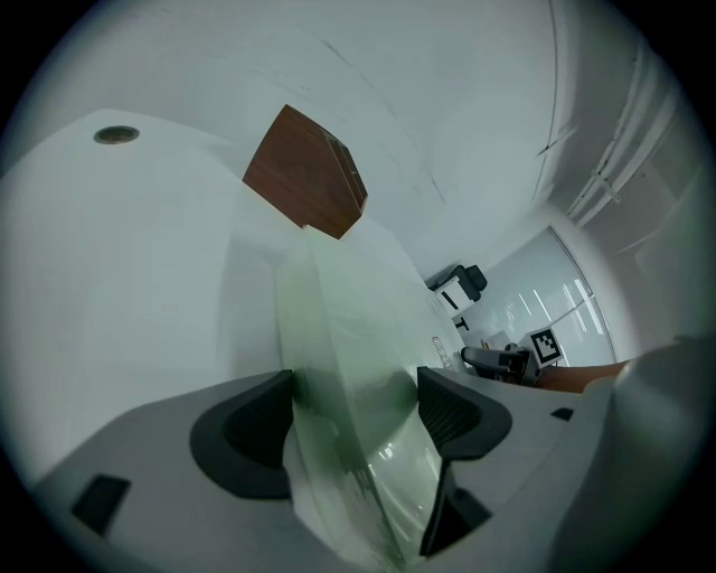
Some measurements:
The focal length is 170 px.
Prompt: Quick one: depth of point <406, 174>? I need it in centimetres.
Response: Its depth is about 66.4 cm.

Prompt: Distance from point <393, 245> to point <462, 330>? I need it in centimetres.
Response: 226.2 cm or so.

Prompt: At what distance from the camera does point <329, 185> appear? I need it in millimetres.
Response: The depth is 188 mm.

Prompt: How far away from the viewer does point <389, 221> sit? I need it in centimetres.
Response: It's roughly 91.6 cm from the lens.

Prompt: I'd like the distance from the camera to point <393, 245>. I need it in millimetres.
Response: It's about 578 mm away.

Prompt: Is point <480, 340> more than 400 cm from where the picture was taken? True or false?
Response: False

